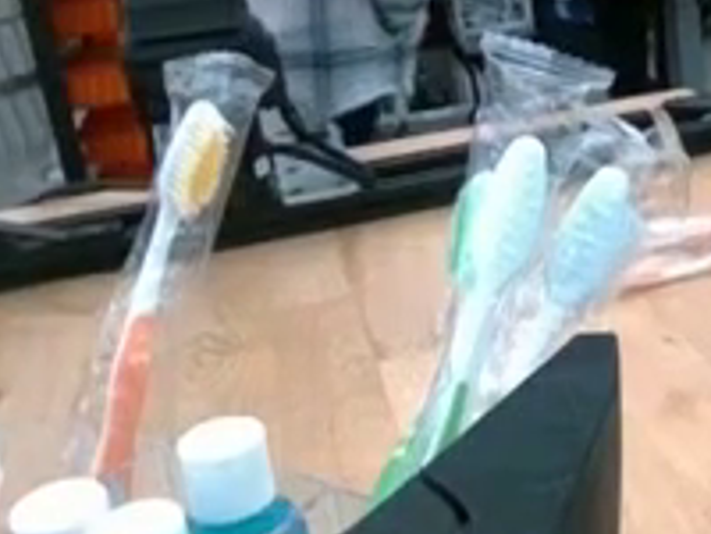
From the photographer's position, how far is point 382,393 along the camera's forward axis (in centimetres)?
53.0

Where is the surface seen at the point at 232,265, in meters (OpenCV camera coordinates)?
(-0.067, -0.002, 0.719)

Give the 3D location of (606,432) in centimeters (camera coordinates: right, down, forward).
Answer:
(1.9, 1.2, 8.5)

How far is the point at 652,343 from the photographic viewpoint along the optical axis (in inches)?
20.66

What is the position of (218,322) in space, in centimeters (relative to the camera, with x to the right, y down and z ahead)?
(-6.7, 2.8, 64.2)

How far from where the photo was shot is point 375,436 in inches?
19.60

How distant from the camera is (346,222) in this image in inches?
29.59

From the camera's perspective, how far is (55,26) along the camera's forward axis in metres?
2.638

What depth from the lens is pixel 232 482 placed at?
11.89 inches

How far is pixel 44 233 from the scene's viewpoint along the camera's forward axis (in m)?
0.745

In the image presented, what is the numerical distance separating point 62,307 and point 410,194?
0.214 m

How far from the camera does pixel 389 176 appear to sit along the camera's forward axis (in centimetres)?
79.2

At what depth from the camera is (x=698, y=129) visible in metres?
0.766
